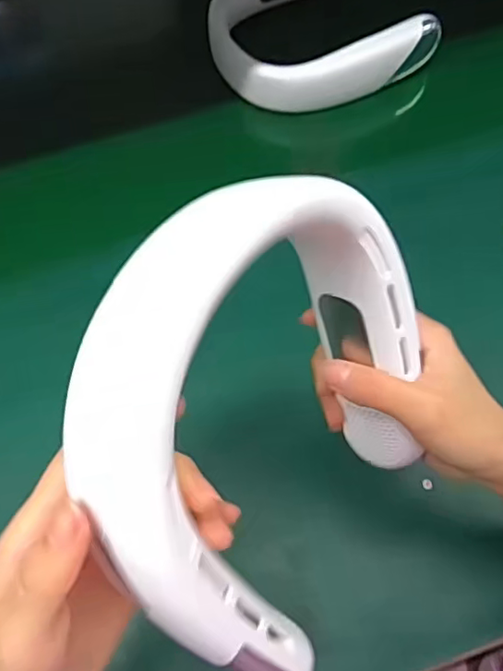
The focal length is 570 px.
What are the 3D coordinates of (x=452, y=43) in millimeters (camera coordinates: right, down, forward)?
(274, -397, 831)

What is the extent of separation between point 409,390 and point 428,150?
70.9cm

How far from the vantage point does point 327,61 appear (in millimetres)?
562

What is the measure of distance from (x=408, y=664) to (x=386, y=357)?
0.210m

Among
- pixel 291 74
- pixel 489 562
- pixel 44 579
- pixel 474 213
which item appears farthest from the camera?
pixel 474 213

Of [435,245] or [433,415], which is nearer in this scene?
[433,415]

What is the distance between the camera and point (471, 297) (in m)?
0.885

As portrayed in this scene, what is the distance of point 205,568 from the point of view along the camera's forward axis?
0.190m

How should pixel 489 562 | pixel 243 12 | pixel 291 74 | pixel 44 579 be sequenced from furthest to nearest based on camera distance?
1. pixel 243 12
2. pixel 291 74
3. pixel 489 562
4. pixel 44 579

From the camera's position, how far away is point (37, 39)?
5.289ft

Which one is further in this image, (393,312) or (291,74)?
(291,74)

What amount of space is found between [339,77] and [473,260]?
16.14 inches

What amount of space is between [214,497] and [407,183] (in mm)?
840

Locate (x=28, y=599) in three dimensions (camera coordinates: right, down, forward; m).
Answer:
(-0.070, 0.083, 0.173)

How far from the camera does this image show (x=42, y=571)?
0.170 metres

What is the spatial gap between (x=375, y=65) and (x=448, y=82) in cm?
32.9

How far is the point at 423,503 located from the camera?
399mm

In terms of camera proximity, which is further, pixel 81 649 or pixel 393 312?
pixel 393 312

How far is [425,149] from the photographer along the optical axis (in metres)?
0.900

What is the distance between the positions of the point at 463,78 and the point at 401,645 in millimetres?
745

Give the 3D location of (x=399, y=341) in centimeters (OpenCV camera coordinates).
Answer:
(7.1, 0.3, 28.0)

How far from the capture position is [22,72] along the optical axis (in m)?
1.704

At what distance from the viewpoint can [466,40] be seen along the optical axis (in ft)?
2.671
